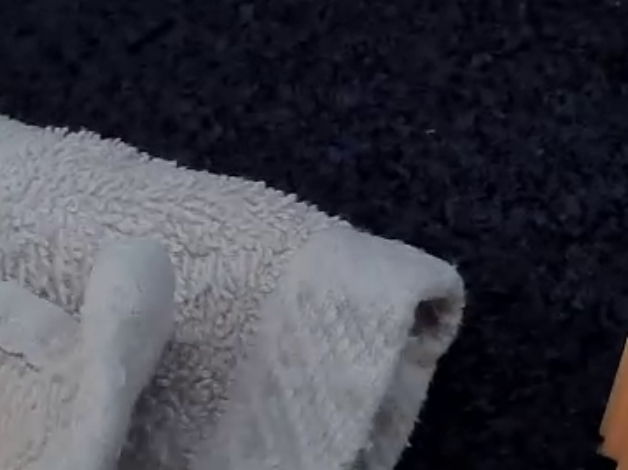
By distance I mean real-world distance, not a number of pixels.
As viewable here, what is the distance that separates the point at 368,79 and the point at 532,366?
1.91 inches

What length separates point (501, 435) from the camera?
0.118 m

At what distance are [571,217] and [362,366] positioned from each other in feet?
0.125

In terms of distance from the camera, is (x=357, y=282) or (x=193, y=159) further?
(x=193, y=159)

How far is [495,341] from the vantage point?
0.123 meters

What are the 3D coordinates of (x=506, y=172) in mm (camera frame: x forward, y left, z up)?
(130, -26, 9)

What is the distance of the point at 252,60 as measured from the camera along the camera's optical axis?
0.480 ft

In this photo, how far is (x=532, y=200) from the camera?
0.420ft

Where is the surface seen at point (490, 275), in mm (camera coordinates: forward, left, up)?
(126, -23, -5)

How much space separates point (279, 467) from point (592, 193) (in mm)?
56

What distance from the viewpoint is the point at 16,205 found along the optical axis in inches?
5.18

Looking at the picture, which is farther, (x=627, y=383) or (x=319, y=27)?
(x=319, y=27)

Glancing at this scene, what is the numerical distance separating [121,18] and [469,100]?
0.060 m

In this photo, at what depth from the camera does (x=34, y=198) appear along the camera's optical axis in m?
0.131

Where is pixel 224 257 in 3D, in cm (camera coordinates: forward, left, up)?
(11.9, 1.1, -0.3)

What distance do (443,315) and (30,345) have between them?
0.053 meters

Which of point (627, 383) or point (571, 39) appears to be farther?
point (571, 39)

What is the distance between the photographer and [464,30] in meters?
0.139

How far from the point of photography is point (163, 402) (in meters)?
0.114

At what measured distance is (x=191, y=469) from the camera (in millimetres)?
110
